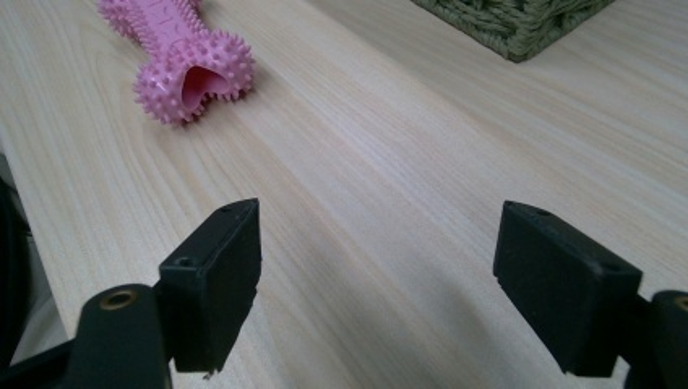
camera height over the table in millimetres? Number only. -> 129
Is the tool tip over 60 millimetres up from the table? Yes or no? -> no
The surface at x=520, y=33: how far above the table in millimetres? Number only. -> 16
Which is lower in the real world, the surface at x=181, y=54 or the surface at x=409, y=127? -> surface at x=409, y=127
